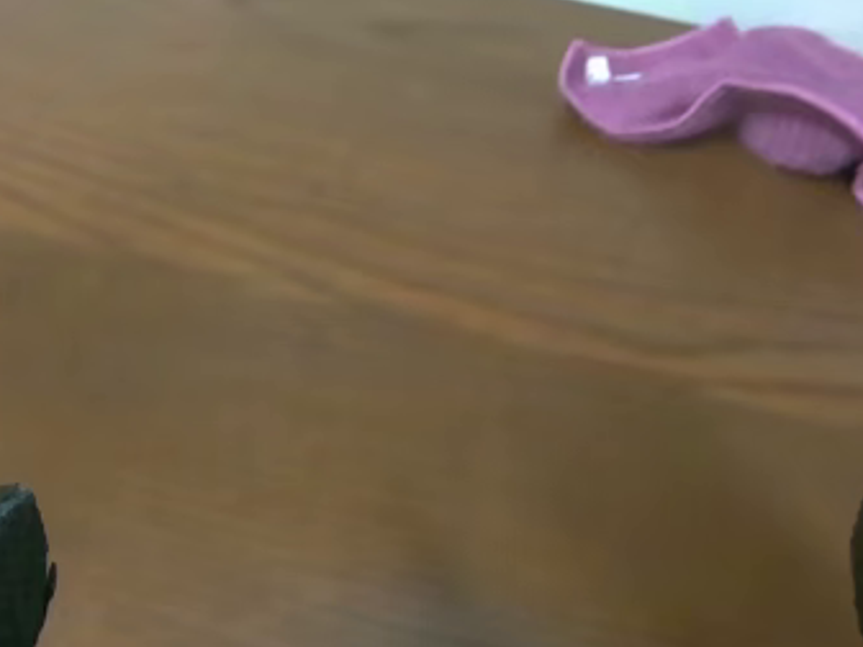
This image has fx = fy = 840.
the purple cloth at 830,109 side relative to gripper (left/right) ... right
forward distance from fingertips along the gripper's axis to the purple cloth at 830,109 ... 347 mm
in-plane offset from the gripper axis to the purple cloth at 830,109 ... right by 201 mm, down by 44 mm
